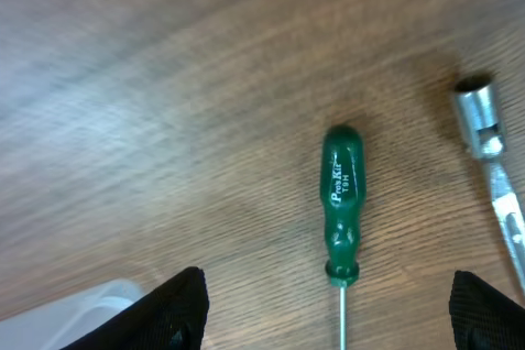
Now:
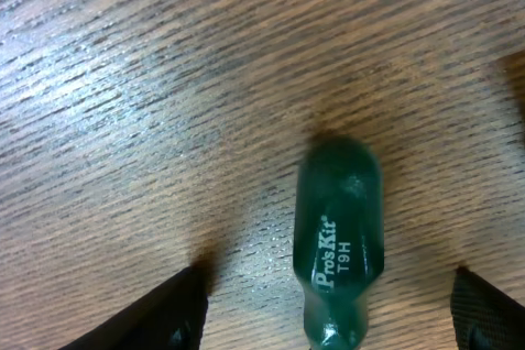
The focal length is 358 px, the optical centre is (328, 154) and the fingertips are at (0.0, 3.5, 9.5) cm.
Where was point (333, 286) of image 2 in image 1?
[340, 201]
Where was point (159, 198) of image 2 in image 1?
[243, 165]
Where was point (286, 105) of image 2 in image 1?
[315, 111]
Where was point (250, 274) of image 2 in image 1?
[292, 212]
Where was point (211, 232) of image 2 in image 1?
[271, 185]
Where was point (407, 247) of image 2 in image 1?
[382, 192]
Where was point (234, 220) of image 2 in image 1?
[285, 177]
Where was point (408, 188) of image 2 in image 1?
[380, 156]
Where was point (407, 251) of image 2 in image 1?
[383, 195]
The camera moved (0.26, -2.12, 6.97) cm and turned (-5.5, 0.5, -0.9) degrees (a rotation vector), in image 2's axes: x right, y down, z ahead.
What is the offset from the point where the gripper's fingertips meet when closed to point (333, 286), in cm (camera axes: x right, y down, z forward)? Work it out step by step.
Match in image 1: (340, 201)
Lens distortion: small
Without the rotation = (340, 201) rotated by (5.5, -0.5, 0.9) degrees = (336, 167)
Disparity in y = 167 − 286 = -119 px
Pixels from centre = 167 − 154 = 13 px
Depth = (focal length × move down − pixels from centre × move ahead) / disparity = (358 × (-2.12) − 13 × 6.97) / (-119) = (-758.96 − 90.61) / (-119) = -849.57 / (-119) = 7.1 cm
Right of the camera = (x − centre x) × depth / focal length = (333 − 328) × 7.1 / 358 = 0.1 cm
Down from the camera = (y − centre y) × depth / focal length = (286 − 154) × 7.1 / 358 = 2.6 cm
From the fingertips = (right, down, depth) − fingertips = (0.1, 2.6, 7.1) − (0.0, 3.5, 9.5) = (0.1, -0.9, -2.4) cm
Between the fingers? maybe
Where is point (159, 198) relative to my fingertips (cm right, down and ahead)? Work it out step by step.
Match in image 1: (243, 165)
Lens distortion: small
Without the rotation = (243, 165) rotated by (5.5, -0.5, 0.9) degrees = (240, 129)
Disparity in x = 240 − 159 = 81 px
Pixels from centre = 240 − 328 = -88 px
Depth = (focal length × move right − pixels from centre × move ahead) / disparity = (358 × 0.26 − (-88) × 6.97) / 81 = (93.08 − (-613.36)) / 81 = 706.44 / 81 = 8.7 cm
Right of the camera = (x − centre x) × depth / focal length = (159 − 328) × 8.7 / 358 = -4.1 cm
Down from the camera = (y − centre y) × depth / focal length = (198 − 154) × 8.7 / 358 = 1.1 cm
From the fingertips = (right, down, depth) − fingertips = (-4.1, 1.1, 8.7) − (0.0, 3.5, 9.5) = (-4.1, -2.4, -0.8) cm
Between the fingers? no
